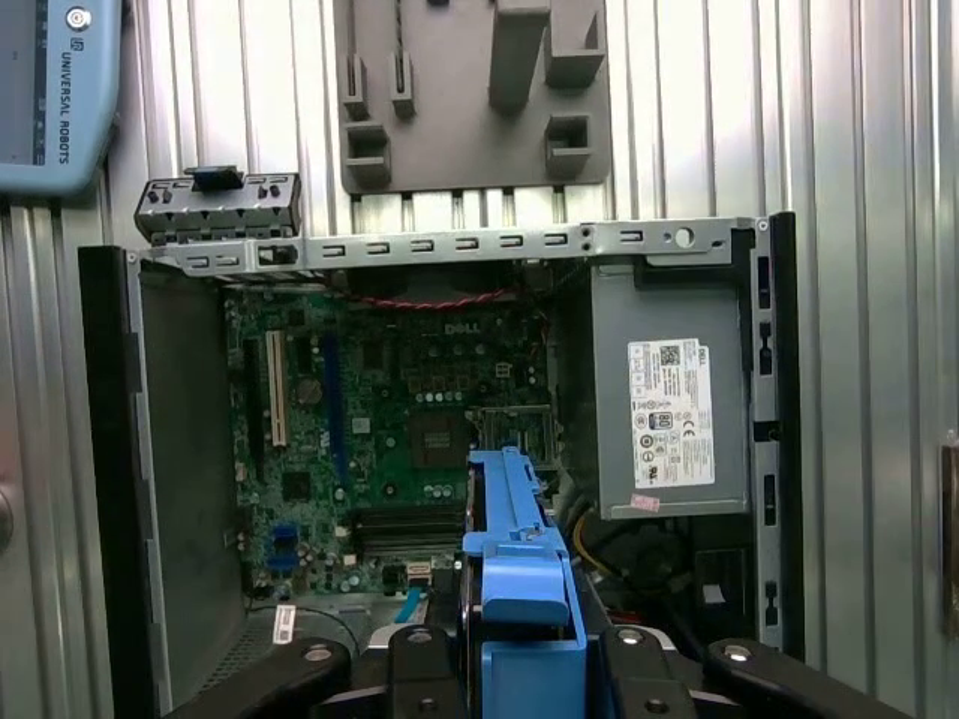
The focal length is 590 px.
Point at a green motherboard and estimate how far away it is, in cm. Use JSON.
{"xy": [361, 403], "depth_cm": 45.2}
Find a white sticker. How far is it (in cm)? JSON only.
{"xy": [670, 390], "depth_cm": 31.1}
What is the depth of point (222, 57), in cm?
46.0
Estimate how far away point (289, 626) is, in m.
0.398
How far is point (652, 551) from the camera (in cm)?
46.5
